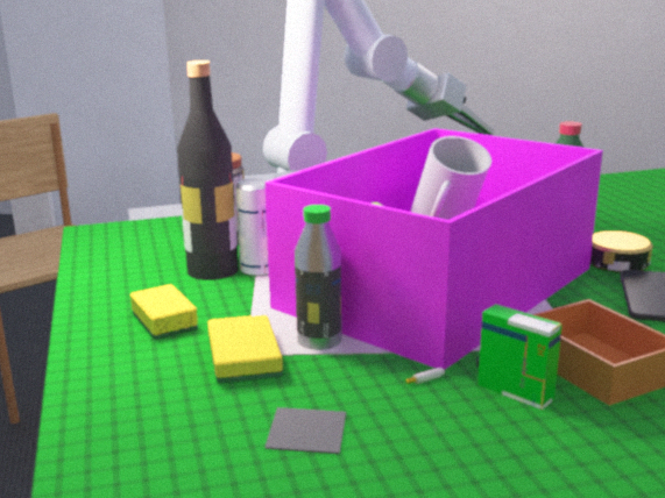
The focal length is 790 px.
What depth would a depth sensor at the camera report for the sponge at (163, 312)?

94.7 cm

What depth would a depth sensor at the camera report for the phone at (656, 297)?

103.5 cm

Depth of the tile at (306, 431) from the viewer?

75.8 cm

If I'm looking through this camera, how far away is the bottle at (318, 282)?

88.5 cm

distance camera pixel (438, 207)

103.1 cm

